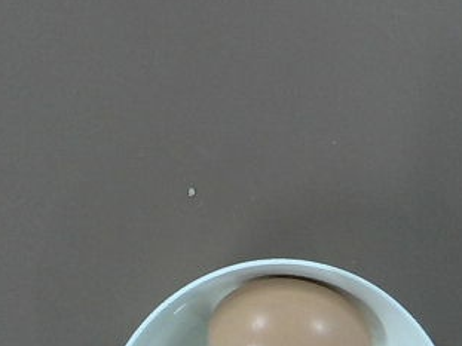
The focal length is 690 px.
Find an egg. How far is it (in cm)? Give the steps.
Pixel: (290, 337)
Opposite edges: (208, 337), (370, 337)
Span in the image = 370 - 208 = 162 px
Real span ≈ 5.7 cm
Distance from the camera = focal length * real span / span in the image = 690 * 5.7 / 162 = 24.3 cm
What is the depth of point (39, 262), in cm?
27.1
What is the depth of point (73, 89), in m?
0.280
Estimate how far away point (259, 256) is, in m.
0.277
